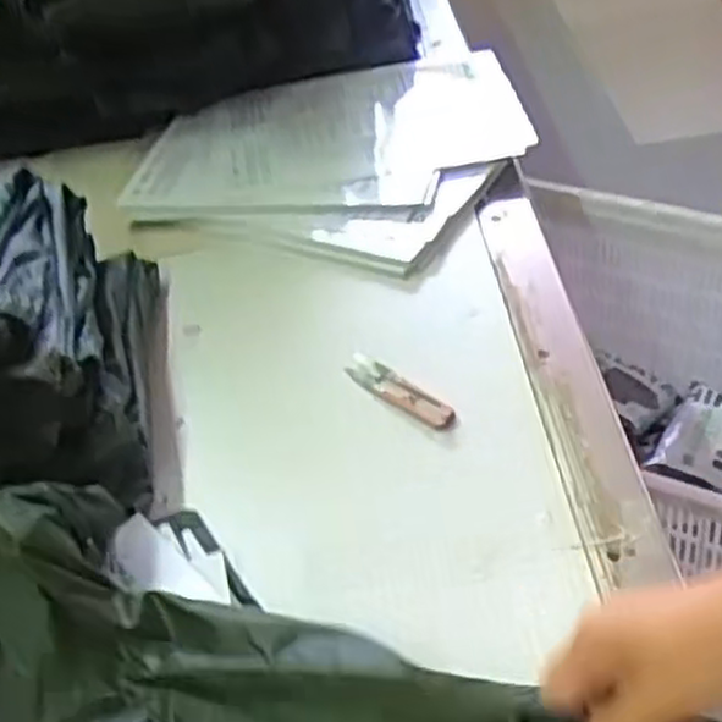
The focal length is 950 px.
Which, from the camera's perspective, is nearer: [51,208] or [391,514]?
[391,514]

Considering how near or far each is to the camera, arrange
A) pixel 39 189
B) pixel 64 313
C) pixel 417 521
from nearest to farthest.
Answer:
pixel 417 521 → pixel 64 313 → pixel 39 189

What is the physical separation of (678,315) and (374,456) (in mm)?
1249

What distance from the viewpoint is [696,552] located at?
1204mm

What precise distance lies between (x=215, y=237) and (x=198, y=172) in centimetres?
9.2

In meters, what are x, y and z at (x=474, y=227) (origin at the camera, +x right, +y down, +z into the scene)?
(0.097, -0.110, 0.814)

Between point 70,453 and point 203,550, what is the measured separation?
10.4 centimetres

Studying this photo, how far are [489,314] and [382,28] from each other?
1.426 ft

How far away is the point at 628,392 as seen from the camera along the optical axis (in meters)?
1.69

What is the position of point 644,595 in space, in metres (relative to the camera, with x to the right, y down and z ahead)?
(0.129, 0.106, 0.413)

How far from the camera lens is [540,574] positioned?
54.2cm

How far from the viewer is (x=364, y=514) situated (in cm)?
60.0

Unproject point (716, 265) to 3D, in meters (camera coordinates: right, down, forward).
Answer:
(0.623, -0.166, 1.646)

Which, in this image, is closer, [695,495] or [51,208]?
[51,208]

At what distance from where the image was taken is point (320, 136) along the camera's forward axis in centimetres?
93.0

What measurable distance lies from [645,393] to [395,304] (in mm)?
1079

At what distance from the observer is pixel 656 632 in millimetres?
389

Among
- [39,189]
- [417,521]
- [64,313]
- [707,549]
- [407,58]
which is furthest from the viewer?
[707,549]

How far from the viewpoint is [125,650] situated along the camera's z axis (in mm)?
495

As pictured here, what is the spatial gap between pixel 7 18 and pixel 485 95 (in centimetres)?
50.2

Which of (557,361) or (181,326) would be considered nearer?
(557,361)

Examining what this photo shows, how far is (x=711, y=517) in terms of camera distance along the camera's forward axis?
1.14m

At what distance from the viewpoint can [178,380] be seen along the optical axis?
71.7 cm
